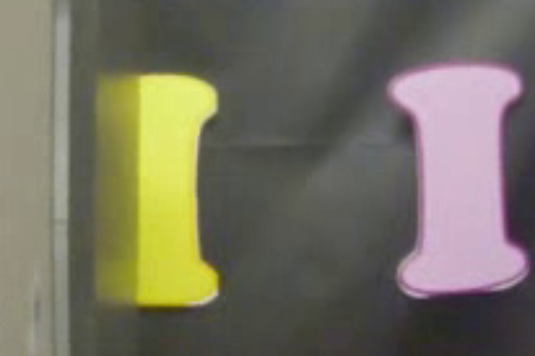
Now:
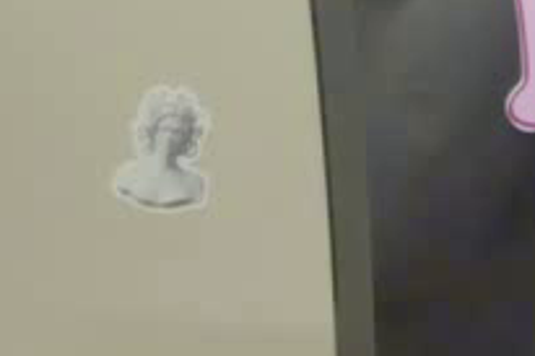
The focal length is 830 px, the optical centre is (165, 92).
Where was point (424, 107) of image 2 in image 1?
[320, 269]
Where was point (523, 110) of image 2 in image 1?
[413, 278]
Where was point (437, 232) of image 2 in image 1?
out of view
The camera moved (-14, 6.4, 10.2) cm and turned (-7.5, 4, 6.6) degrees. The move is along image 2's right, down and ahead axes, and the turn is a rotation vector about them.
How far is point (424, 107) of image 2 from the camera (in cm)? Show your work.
Same point in image 1: (320, 269)
Lens distortion: too large to triangulate
Depth ≈ 82.2 cm
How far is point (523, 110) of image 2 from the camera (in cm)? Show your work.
Same point in image 1: (413, 278)
Lens distortion: too large to triangulate
Depth ≈ 81.2 cm
